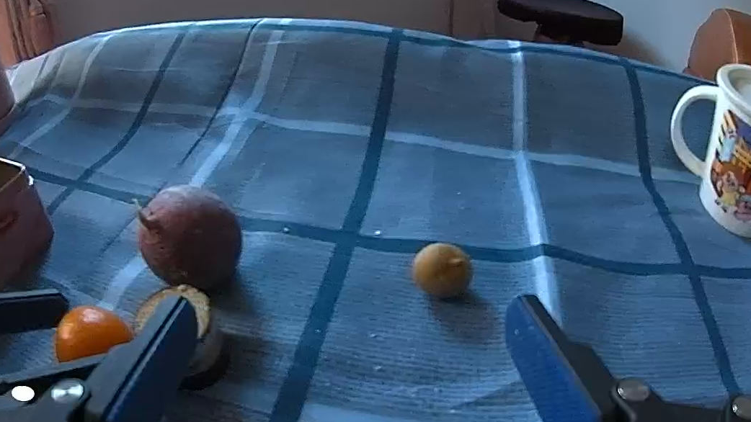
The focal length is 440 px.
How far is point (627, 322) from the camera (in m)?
0.176
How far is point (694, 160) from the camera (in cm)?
26.0
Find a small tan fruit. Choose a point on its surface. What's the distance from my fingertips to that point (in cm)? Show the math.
Where the fingertips would meet: pixel (351, 302), depth: about 12.9 cm
Small tan fruit: pixel (442, 268), depth: about 19.2 cm
Forward = object depth - fingertip depth = 19.2 - 12.9 = 6.3 cm
Right of the fingertips: about 4.2 cm
Down from the fingertips: about 0.2 cm
Distance = sqrt(forward^2 + right^2 + down^2) = sqrt(6.3^2 + 4.2^2 + 0.2^2) = 7.6 cm
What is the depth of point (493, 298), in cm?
19.5
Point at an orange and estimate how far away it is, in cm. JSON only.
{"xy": [86, 330], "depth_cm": 14.4}
